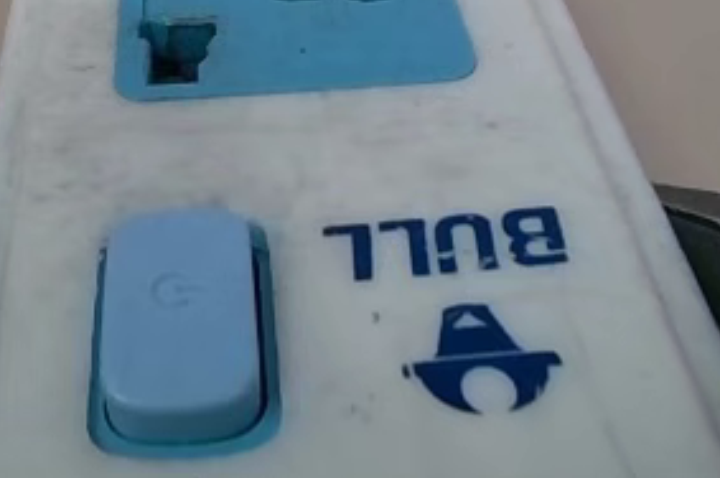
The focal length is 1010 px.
[request] Scanning the image like a line of Arabic text, which would you come to first, the blue switch or the power strip?
[reply] The power strip
[request] If this photo were mirrored left to right, would the blue switch end up on the left half?
[reply] No
